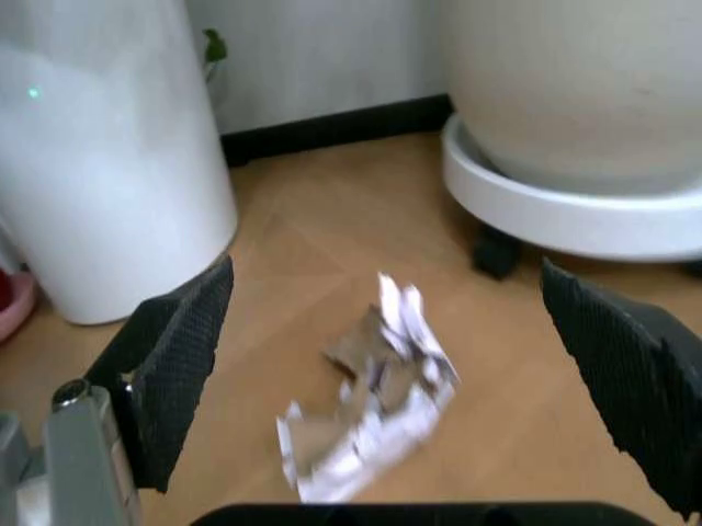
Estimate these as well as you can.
Which of point (193, 201) and point (587, 422) is the camera farther from?
[A] point (193, 201)
[B] point (587, 422)
Answer: [A] point (193, 201)
Checking: how far is point (434, 482) from point (204, 455)?
[A] 24.4 centimetres
[B] 12.5 centimetres
Answer: [A] 24.4 centimetres
Is it point (632, 277) or point (397, 411) that's closer to the camera?
[A] point (397, 411)
[B] point (632, 277)
Answer: [A] point (397, 411)
dist point (632, 277) to point (397, 411)?
[A] 9.7 centimetres
[B] 5.2 centimetres
[C] 18.0 centimetres
[D] 33.4 centimetres
Answer: [D] 33.4 centimetres
how far is point (193, 201) from point (668, 452) in real life
[A] 15.6 centimetres
[B] 62.3 centimetres
[C] 31.2 centimetres
[D] 124.6 centimetres
Answer: [B] 62.3 centimetres
